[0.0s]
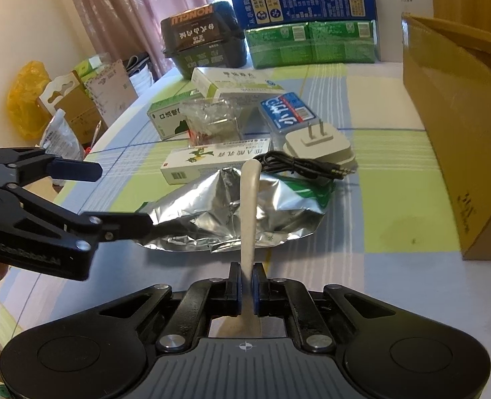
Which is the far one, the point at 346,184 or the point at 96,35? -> The more distant is the point at 96,35.
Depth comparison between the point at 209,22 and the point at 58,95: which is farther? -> The point at 58,95, it's more distant.
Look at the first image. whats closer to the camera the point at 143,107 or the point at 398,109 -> The point at 398,109 is closer.
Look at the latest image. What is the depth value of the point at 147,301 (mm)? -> It's 76 mm away.
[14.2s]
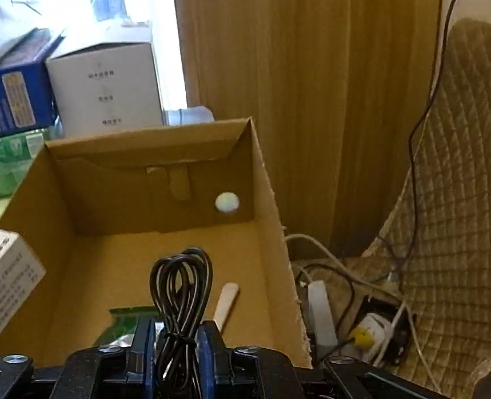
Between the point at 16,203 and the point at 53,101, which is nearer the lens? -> The nearer one is the point at 16,203.
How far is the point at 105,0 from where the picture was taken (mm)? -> About 1833 mm.
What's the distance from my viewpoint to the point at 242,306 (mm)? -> Depth: 384 mm.
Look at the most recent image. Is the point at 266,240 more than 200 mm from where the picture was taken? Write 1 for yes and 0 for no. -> 1
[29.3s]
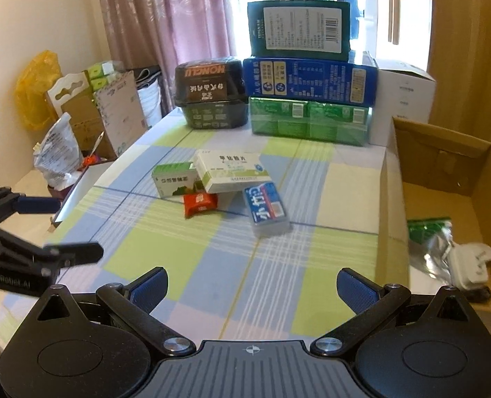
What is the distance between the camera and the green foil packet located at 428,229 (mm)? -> It's roughly 290 mm from the lens.
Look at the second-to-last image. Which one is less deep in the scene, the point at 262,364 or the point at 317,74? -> The closer one is the point at 262,364.
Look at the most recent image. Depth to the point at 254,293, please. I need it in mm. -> 306 mm.
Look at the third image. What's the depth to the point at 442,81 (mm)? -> Somewhere near 495 mm.
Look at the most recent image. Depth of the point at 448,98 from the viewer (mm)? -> The point at 448,98 sits about 518 mm away.
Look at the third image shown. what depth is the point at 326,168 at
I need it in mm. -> Looks like 478 mm.
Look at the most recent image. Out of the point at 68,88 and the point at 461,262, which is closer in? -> The point at 461,262, by the look of it.
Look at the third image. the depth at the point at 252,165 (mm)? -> Around 435 mm.
